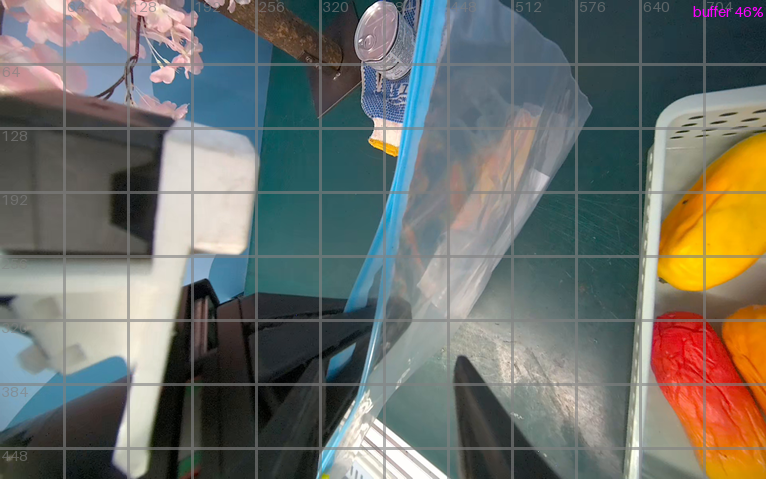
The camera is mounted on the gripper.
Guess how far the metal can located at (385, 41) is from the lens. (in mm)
361 mm

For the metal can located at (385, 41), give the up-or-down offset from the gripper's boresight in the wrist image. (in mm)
up by 131 mm

